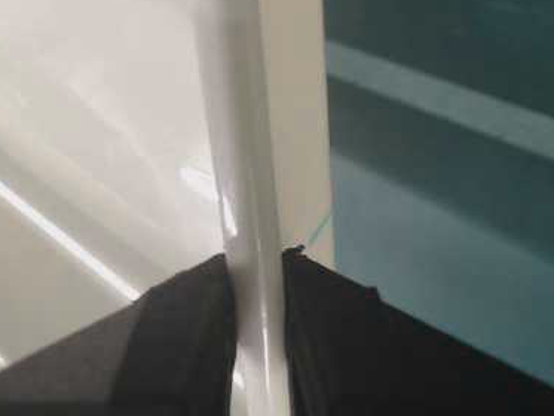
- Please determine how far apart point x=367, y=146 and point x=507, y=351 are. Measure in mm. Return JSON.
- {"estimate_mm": 78}
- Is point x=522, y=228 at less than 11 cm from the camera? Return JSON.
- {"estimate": false}
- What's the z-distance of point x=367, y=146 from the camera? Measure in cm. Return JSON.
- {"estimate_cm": 31.3}
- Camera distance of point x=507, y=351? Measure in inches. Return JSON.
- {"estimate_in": 11.8}
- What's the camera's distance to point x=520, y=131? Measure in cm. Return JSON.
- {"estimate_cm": 26.7}
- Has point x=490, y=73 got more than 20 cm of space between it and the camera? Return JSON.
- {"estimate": true}
